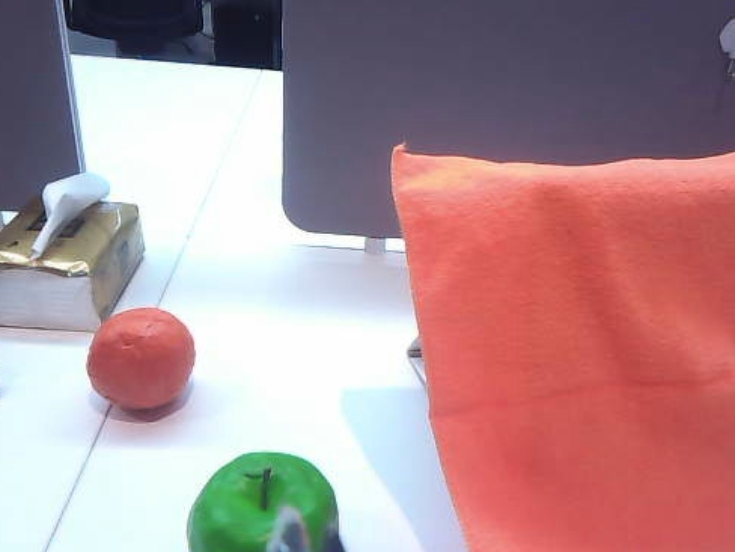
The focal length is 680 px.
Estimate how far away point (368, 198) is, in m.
0.70
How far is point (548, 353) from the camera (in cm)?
37.5
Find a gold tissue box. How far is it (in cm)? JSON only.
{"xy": [54, 267], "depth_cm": 55.0}
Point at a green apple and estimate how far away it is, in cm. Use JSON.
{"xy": [261, 516], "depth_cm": 34.9}
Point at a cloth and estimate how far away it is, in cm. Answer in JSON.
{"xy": [619, 367], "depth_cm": 38.2}
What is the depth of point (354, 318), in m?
0.63
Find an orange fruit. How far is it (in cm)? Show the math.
Location: (143, 359)
Opposite edges: (140, 308), (140, 410)
Size in the image = 410 - 308 = 102 px
True size ~ 7.2 cm
Depth = focal length * true size / size in the image = 680 * 7.2 / 102 = 48.0 cm
